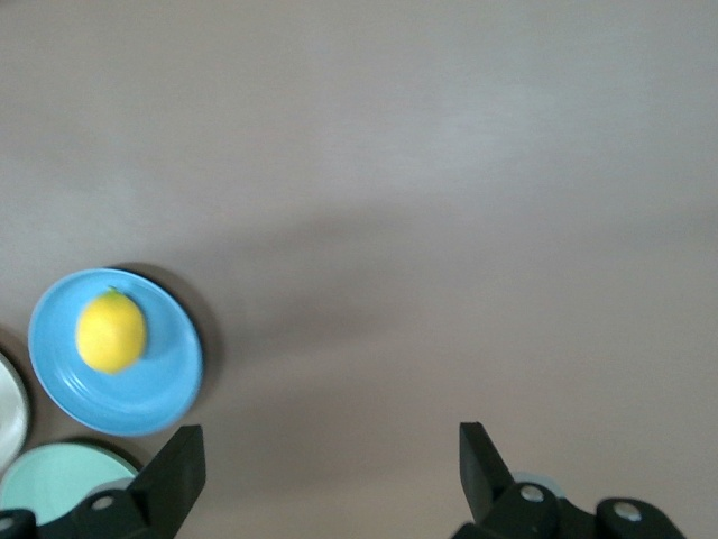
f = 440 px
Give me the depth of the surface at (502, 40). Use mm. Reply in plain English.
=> From the look of it, the surface at (502, 40) is 418 mm from the camera.
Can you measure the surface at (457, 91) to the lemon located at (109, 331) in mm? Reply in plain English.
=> The Euclidean distance from the surface at (457, 91) to the lemon located at (109, 331) measures 424 mm.
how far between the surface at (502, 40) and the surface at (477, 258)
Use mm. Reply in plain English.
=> Going straight from the surface at (502, 40) to the surface at (477, 258) covers 215 mm.
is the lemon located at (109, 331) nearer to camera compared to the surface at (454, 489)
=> Yes
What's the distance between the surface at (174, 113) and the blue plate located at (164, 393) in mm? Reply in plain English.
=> The distance from the surface at (174, 113) to the blue plate located at (164, 393) is 314 mm.
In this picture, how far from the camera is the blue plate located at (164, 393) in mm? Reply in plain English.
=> The depth of the blue plate located at (164, 393) is 503 mm.
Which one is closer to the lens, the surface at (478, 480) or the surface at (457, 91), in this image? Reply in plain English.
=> Looking at the surface at (478, 480) and the surface at (457, 91), the camera sits closer to the surface at (478, 480).
